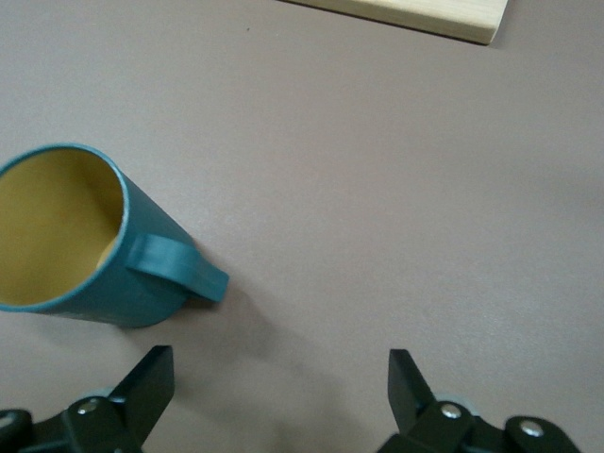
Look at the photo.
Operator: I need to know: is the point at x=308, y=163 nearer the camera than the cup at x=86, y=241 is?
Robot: No
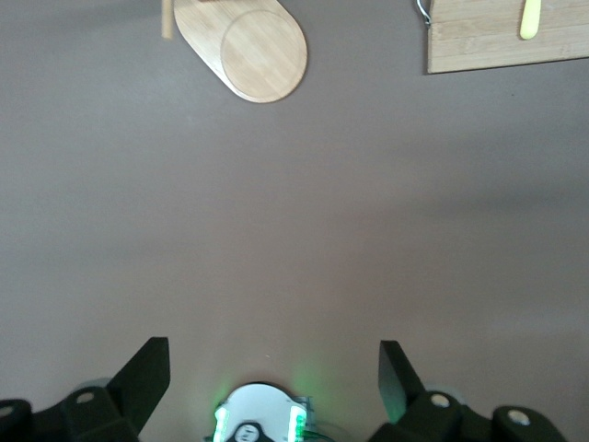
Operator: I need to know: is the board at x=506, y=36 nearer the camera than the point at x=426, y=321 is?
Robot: Yes
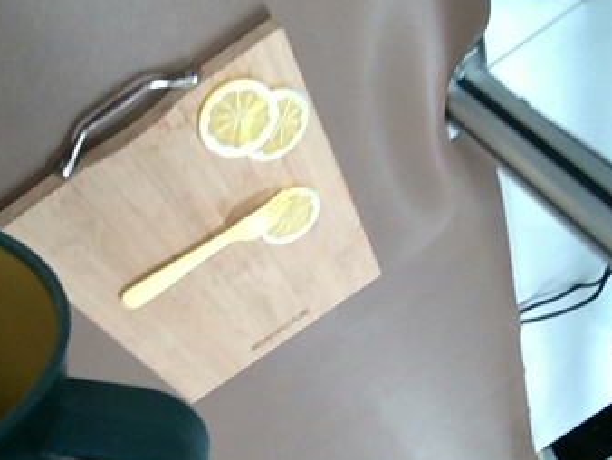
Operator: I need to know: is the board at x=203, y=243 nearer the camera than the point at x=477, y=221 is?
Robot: Yes
